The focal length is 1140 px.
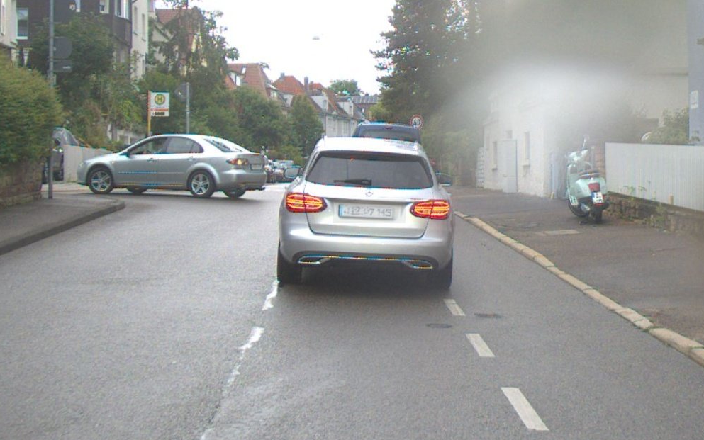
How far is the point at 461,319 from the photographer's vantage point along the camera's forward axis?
32.6 ft

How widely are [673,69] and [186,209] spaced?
43.3 ft

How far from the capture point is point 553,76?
2812 centimetres

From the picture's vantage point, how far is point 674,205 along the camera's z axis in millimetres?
17815

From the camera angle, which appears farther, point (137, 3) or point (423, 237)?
point (137, 3)

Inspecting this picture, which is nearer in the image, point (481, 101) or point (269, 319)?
point (269, 319)

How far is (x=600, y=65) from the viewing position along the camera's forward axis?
92.3 ft

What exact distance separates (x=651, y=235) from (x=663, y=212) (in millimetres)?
1230

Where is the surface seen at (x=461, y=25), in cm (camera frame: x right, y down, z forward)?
(389, -660, 4048)

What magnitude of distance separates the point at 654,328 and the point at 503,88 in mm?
24973

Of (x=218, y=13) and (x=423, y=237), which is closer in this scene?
(x=423, y=237)

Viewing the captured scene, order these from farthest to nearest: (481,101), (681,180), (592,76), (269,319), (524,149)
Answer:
(481,101)
(524,149)
(592,76)
(681,180)
(269,319)

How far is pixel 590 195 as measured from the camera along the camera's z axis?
1951cm

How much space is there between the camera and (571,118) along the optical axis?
26.8 m

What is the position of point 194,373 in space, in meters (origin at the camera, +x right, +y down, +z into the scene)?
(-0.96, 0.89, 7.26)

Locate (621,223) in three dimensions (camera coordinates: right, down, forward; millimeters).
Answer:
(4473, 71, 18794)

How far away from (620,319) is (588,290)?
6.40ft

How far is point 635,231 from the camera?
17.1 metres

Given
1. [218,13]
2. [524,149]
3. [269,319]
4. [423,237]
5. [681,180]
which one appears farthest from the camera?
[218,13]

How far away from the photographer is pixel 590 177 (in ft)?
63.9

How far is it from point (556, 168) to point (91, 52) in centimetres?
2370

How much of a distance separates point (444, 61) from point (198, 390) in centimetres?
3498

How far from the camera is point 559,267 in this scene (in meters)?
13.7
